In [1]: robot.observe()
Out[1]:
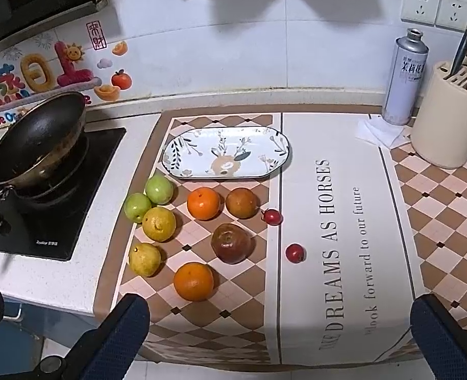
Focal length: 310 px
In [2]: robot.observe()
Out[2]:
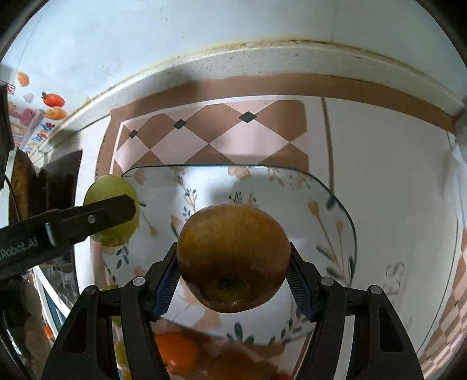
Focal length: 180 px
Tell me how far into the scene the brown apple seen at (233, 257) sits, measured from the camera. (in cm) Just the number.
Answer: 7.8
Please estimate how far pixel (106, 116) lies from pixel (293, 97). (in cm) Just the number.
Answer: 32.2
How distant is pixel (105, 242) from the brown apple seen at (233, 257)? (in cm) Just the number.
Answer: 10.5
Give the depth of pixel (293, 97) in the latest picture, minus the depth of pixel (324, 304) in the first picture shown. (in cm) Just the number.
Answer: -29.4
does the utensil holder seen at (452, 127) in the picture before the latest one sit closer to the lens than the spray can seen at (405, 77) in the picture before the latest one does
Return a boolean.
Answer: true
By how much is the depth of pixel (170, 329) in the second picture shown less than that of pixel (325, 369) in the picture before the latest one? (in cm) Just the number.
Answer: 84.8
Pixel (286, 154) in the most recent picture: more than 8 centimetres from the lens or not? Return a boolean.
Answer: true
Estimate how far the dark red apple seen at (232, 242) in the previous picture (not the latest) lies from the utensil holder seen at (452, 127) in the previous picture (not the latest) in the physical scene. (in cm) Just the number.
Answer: 48.8
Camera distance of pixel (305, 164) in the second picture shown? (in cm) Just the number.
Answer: 15.7
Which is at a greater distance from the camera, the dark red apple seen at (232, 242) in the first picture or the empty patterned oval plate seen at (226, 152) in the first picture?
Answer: empty patterned oval plate
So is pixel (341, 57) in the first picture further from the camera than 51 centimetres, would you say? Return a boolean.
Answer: true
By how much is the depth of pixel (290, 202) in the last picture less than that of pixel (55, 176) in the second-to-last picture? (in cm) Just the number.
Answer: 49.7
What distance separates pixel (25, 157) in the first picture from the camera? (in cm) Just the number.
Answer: 73.0
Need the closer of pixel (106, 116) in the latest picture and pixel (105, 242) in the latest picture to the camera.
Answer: pixel (105, 242) in the latest picture
